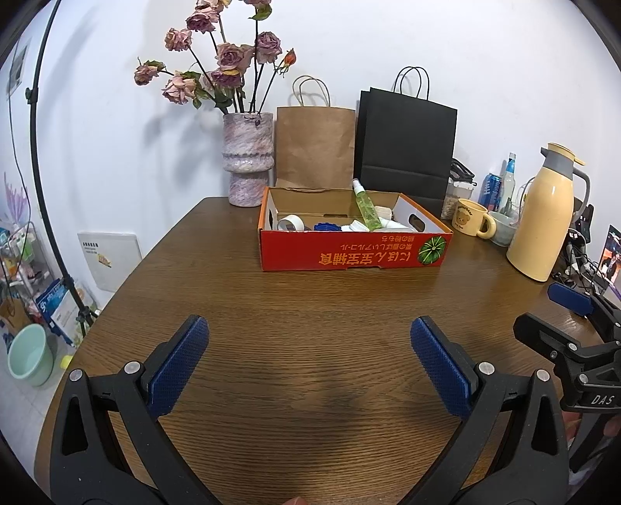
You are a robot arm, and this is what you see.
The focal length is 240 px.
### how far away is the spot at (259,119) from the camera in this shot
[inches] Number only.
18.7

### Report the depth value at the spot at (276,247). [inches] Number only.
13.2

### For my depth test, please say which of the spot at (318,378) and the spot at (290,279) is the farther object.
spot at (290,279)

